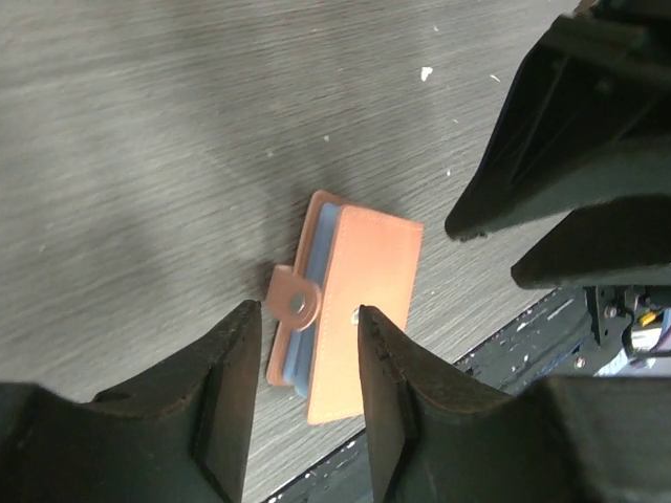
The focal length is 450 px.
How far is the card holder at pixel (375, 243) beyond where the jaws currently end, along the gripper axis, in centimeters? 6.4 cm
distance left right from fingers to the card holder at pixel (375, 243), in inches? Right 1.3 in
